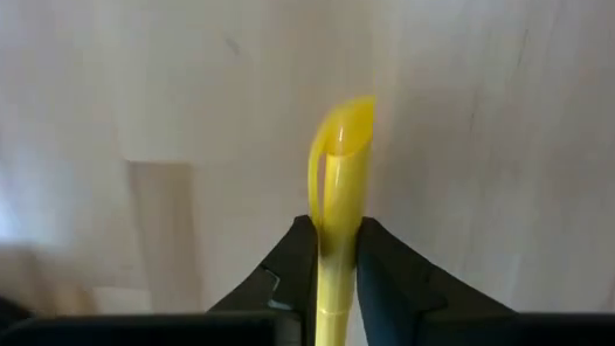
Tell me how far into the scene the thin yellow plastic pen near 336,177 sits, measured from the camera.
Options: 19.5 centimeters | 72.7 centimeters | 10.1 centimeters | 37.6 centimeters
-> 10.1 centimeters
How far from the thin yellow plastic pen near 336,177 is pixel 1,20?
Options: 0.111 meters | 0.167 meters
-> 0.111 meters
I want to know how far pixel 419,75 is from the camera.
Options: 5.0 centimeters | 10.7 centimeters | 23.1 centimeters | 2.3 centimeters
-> 10.7 centimeters
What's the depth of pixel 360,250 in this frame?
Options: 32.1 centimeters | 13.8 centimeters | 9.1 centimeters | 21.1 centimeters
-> 9.1 centimeters
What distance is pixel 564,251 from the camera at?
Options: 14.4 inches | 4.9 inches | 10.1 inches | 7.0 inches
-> 4.9 inches
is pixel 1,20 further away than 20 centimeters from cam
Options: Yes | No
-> No
